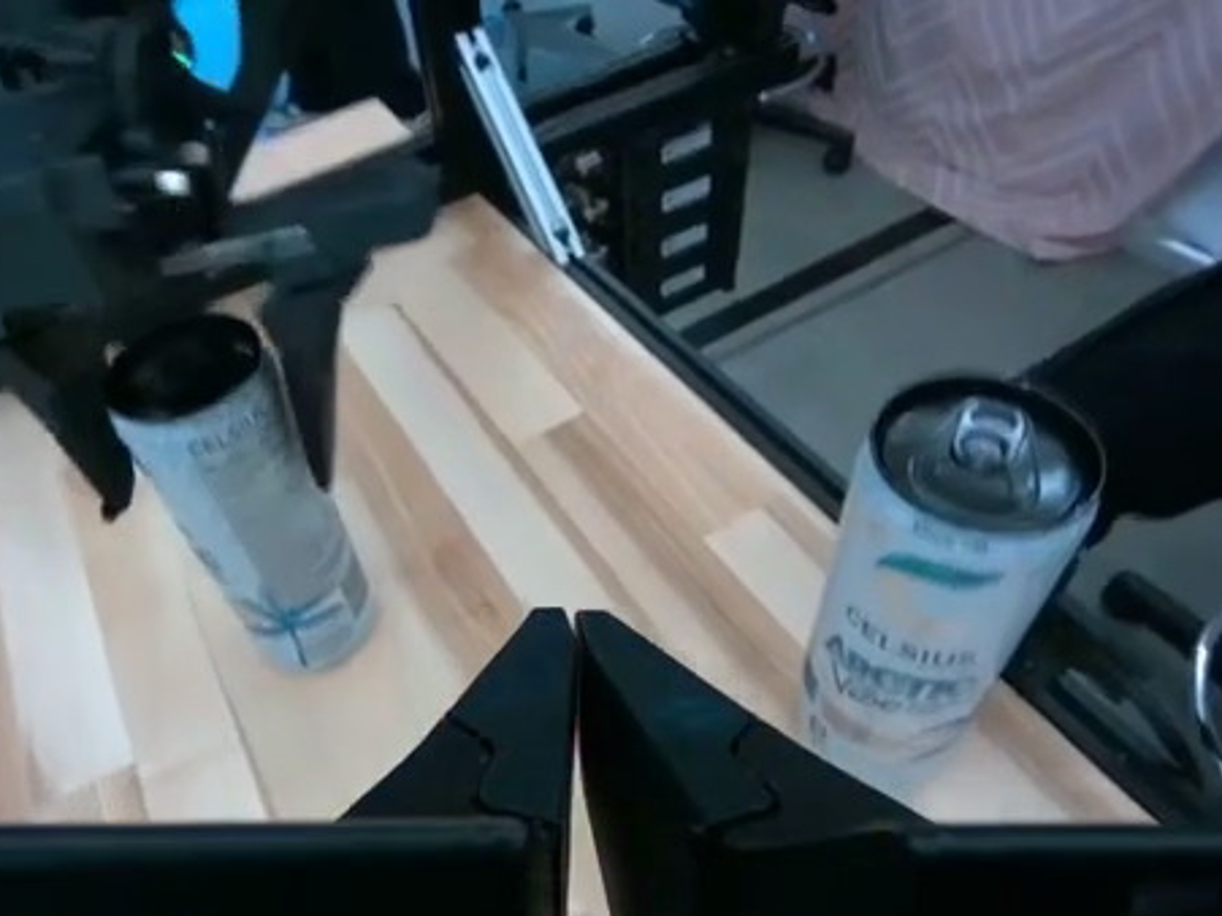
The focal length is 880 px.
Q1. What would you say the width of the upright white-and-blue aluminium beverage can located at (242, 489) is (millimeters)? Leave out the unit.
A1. 51

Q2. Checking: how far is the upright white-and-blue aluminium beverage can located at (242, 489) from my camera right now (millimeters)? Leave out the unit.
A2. 298

